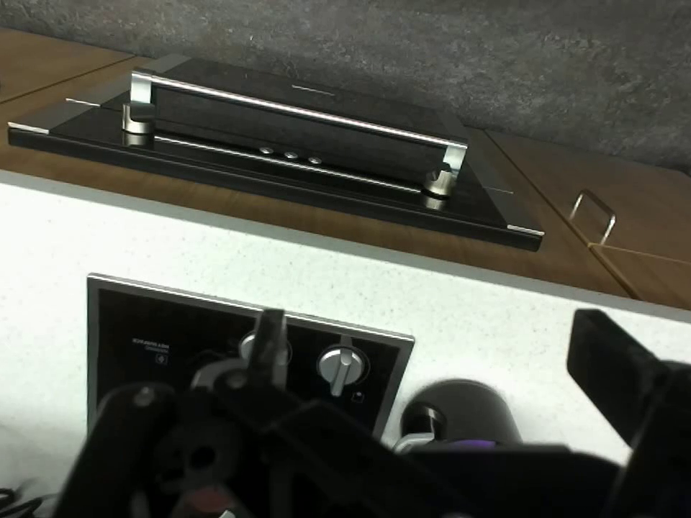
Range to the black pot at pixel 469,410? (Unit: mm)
475 millimeters.
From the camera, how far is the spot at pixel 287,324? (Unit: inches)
19.1 inches.
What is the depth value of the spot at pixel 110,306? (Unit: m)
0.481 meters.
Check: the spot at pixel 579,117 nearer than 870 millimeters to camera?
No.
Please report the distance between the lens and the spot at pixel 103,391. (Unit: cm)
52.8 centimeters.
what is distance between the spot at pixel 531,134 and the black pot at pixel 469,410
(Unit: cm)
88.7 centimeters.
